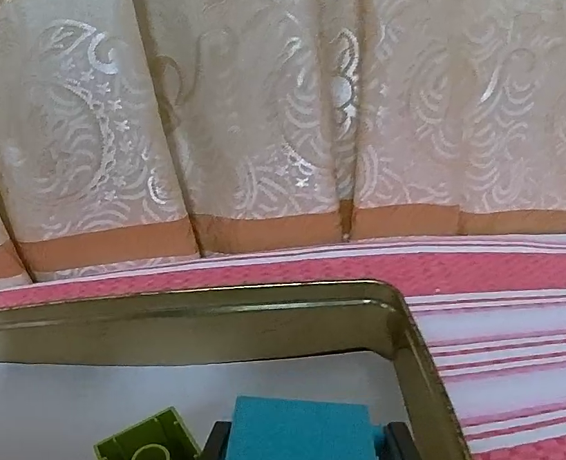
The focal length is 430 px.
How far is point (262,125) from where the picture was taken? Measure in cm. A rough figure will do. Reply in plain English. Roughly 29 cm from the viewpoint.
Checking: how far is point (533,161) from my camera right now? Measure in cm. A rough figure will do. Reply in plain English. Close to 30 cm.
Please report how much more distance separates the camera from point (265,8) than from point (110,441). Measure in cm. A rough figure will do. Reply in plain English. 12 cm farther.
How far is point (504,293) from me, looking through this camera? Measure in cm. A rough figure will do. Reply in plain English. The camera is 26 cm from point (504,293).
Tell me the distance from the viewpoint to point (402,107). Measure in cm. A rough figure will do. Reply in plain English. Somewhere near 27 cm.
i need the depth for point (349,20)
Measure in cm. A rough figure will do. Reply in plain English. That's 25 cm.
How far is point (533,161) from point (262,125)? Measure in cm. A rough figure will do. Reply in plain English. About 22 cm.
